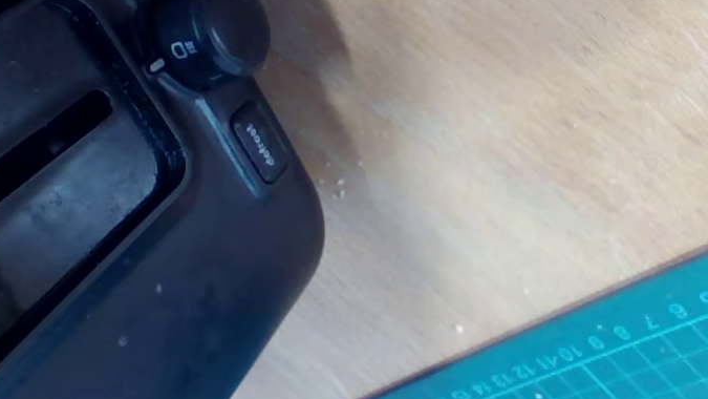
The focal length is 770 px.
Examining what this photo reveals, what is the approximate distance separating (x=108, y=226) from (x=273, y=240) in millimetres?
72

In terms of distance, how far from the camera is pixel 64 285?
227mm

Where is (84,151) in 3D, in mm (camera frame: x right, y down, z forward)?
(-79, -14, 239)

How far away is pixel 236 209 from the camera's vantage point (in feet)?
0.931

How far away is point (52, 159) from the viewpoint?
0.230 meters

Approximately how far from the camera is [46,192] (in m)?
0.227

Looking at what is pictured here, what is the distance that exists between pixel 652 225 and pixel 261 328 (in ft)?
0.514

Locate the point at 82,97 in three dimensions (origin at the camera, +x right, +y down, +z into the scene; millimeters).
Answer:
(-81, -31, 242)

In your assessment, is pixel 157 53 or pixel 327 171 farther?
pixel 327 171

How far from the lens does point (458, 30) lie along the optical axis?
290 mm

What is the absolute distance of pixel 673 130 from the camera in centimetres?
27.7

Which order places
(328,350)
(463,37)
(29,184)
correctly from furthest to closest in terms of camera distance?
(328,350) → (463,37) → (29,184)

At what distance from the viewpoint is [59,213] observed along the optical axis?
23.0 cm

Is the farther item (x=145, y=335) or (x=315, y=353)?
(x=315, y=353)

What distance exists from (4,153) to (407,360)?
25.2 cm

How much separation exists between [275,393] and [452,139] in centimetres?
23.4

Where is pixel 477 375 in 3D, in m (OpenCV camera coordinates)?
(0.062, 0.089, 0.399)

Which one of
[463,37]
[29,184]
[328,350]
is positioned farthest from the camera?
[328,350]

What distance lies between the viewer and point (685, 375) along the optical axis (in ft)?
1.115

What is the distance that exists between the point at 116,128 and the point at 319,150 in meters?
0.121

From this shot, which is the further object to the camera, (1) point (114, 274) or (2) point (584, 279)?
(2) point (584, 279)

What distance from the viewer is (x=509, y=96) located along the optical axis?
29.7 cm

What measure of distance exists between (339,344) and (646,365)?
164mm
